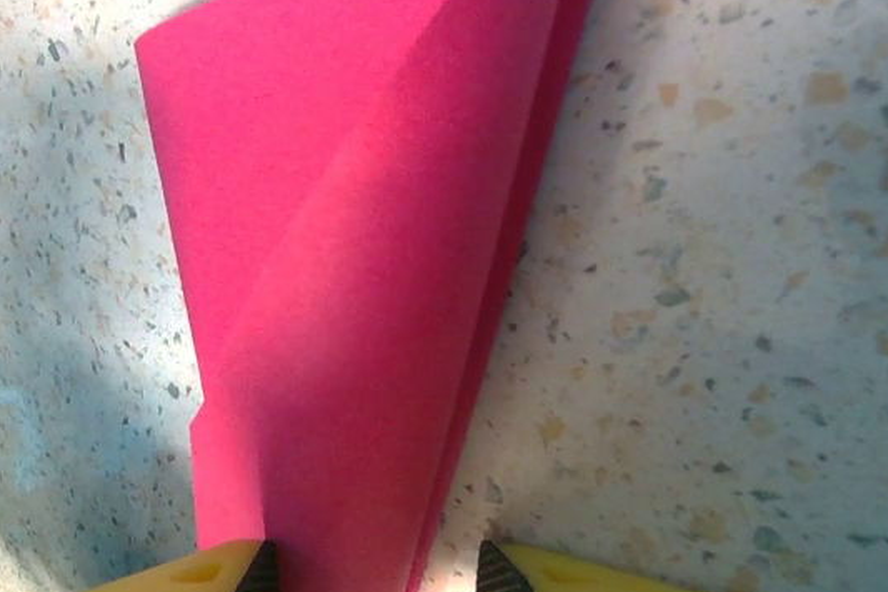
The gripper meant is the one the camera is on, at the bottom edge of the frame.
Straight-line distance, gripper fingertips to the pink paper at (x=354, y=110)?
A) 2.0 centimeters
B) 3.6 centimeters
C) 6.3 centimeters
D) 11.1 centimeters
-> C
